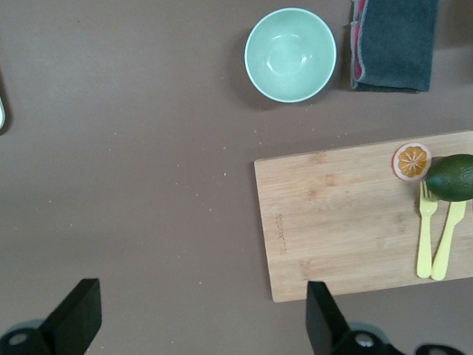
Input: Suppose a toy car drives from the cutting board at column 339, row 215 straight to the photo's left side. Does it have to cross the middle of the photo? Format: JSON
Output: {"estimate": "yes"}
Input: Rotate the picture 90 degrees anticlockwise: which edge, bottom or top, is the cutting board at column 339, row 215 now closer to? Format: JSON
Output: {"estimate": "top"}
